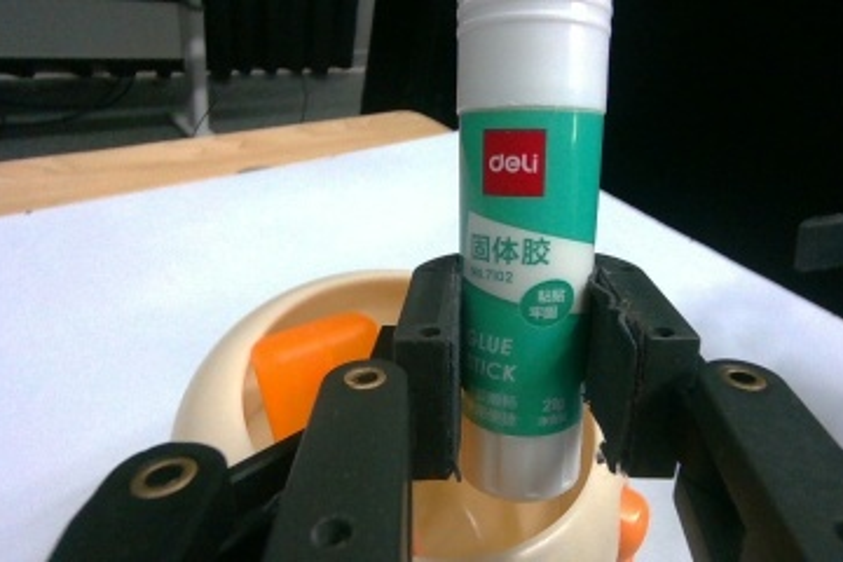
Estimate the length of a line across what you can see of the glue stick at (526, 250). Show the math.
Actual size ≈ 2.3 cm
Edge pixels: (462, 250), (593, 250)
Size in pixels = 593 − 462 = 131 px
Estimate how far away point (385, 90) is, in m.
1.40
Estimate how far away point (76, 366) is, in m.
0.20
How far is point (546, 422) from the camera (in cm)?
8.9
